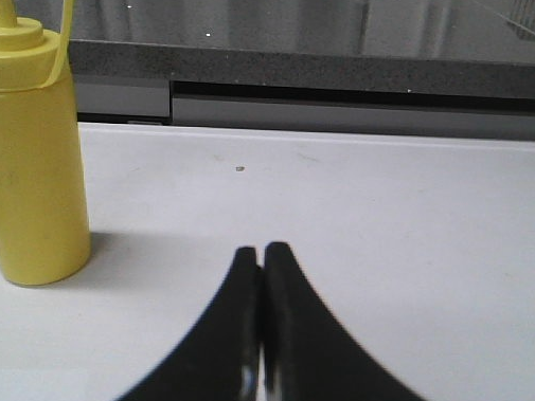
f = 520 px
<question>To get the tool pointing straight at the bottle at (14, 74), which way do I go and by how much?
a) right by 0.143 metres / up by 0.003 metres b) left by 0.143 metres / up by 0.003 metres</question>
<answer>b</answer>
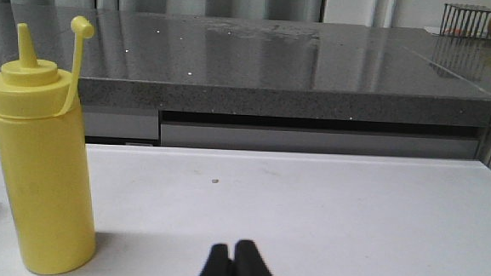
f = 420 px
<question>To get the tool pointing straight at the bottle at (35, 109), which way do I go and by how much?
a) right by 0.143 metres / up by 0.000 metres b) left by 0.143 metres / up by 0.000 metres</question>
<answer>b</answer>
